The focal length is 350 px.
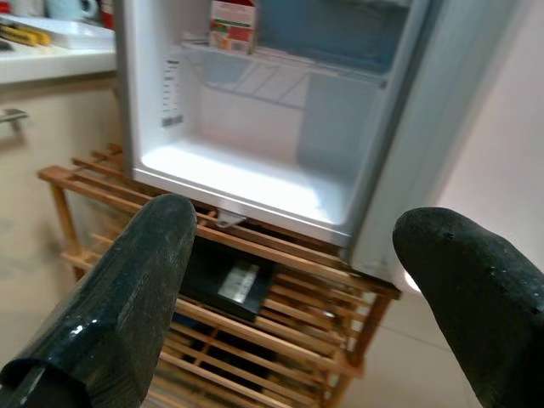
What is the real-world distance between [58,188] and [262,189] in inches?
13.52

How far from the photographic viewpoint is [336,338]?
22.88 inches

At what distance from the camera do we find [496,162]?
13.08 inches

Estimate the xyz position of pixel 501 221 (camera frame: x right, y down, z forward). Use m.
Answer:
(0.235, 0.023, 0.351)

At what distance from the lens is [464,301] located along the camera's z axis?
75mm

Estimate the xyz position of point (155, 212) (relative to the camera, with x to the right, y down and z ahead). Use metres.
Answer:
(-0.029, 0.003, 0.083)

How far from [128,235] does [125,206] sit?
19.57 inches

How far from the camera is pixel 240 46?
53.4 cm

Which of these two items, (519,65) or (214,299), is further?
(214,299)

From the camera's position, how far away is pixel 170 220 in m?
0.083

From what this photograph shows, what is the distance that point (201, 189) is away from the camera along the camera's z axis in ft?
1.759

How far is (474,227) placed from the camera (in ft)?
0.261

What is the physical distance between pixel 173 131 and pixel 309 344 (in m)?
0.439

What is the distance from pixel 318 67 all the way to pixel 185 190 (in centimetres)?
29.7

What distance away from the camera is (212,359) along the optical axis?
70.3 centimetres

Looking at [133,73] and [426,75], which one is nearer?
[426,75]

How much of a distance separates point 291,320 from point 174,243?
0.579 m

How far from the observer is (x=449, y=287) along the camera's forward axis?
0.264 ft

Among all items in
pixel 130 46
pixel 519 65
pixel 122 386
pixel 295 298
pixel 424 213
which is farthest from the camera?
pixel 295 298

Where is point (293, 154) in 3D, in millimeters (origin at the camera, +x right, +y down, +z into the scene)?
(40, -86, 660)

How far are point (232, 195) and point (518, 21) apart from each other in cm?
38.5

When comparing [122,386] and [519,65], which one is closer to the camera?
[122,386]

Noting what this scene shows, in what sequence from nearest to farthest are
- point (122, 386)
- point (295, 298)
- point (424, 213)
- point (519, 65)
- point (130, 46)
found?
point (122, 386) → point (424, 213) → point (519, 65) → point (130, 46) → point (295, 298)
